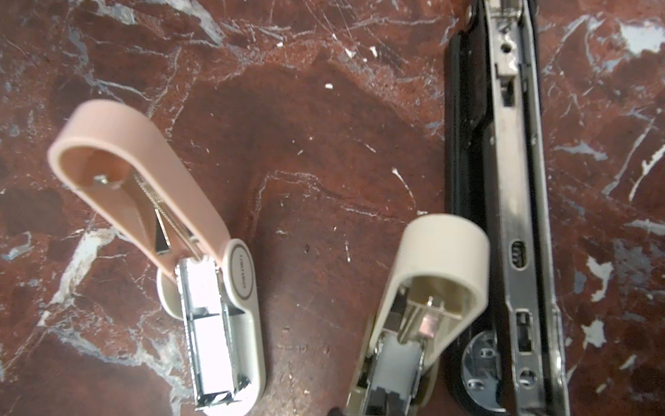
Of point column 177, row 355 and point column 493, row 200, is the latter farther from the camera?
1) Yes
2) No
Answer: 2)
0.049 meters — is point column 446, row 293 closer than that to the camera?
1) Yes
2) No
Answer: 2)
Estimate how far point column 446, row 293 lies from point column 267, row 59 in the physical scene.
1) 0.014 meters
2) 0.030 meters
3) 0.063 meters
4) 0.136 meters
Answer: 4)
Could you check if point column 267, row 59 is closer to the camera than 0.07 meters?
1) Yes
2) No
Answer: 2)
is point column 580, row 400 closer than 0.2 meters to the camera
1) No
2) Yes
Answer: 2)
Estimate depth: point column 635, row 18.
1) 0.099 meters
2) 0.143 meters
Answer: 2)
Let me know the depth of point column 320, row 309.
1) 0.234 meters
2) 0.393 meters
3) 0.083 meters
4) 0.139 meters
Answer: 4)
